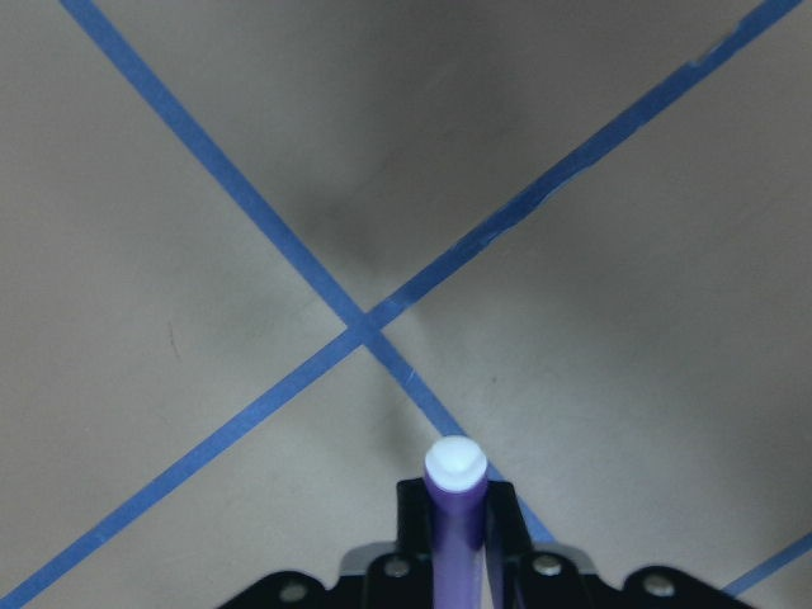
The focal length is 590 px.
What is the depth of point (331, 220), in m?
0.25
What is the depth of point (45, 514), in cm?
28.8
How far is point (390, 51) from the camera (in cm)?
23.6
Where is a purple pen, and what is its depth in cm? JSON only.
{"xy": [454, 459], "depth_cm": 14.8}
